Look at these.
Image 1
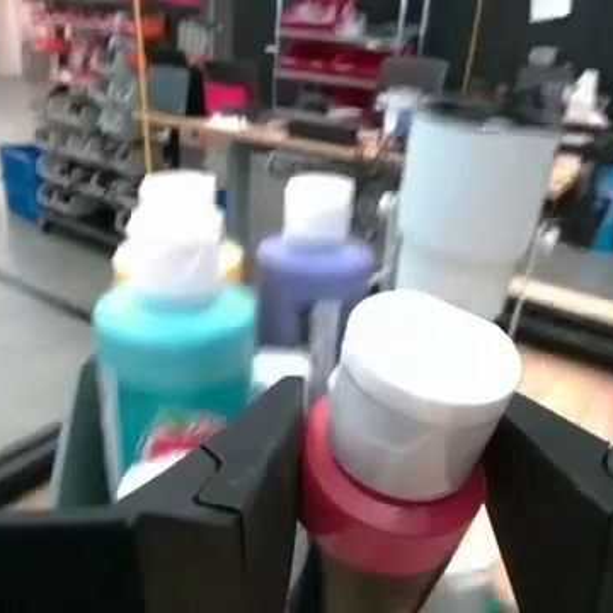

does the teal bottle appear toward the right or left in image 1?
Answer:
Left
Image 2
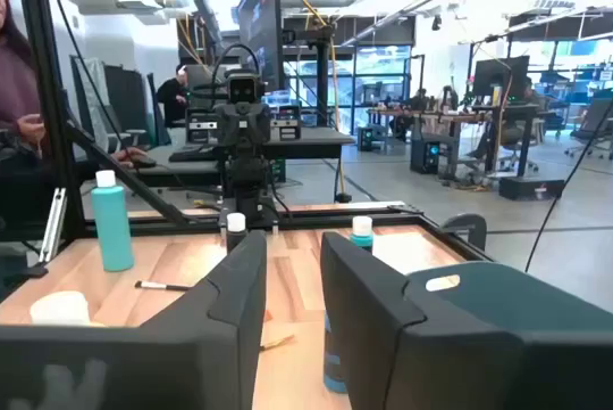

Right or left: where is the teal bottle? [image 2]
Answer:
Left
